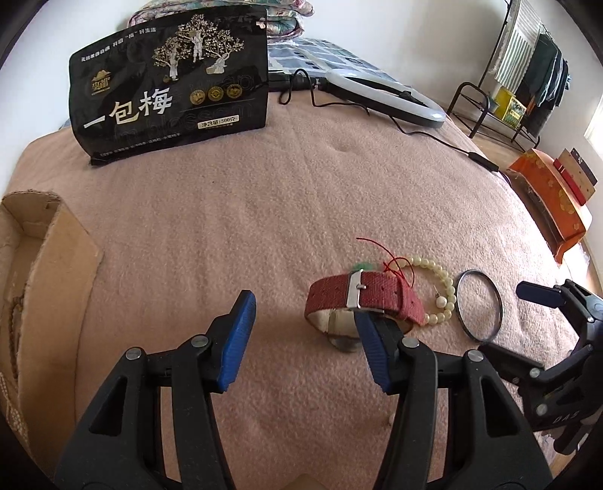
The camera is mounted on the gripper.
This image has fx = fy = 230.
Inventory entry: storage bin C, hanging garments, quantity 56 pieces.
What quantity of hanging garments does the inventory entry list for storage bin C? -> The entry lists 56 pieces.
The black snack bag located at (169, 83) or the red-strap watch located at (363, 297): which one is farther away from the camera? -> black snack bag
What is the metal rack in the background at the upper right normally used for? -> It is normally used for hanging clothes.
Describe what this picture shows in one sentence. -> Black gripper jaws with blue tips reach over a pinkish-brown fuzzy surface holding a red-strapped watch, a beaded bracelet, a dark ring-shaped band, a black printed bag and a cardboard box.
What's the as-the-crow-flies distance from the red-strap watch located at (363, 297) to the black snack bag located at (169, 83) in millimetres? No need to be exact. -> 262
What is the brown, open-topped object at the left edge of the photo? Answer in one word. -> Box
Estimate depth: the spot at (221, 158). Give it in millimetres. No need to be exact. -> 212
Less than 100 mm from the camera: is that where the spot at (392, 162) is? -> No
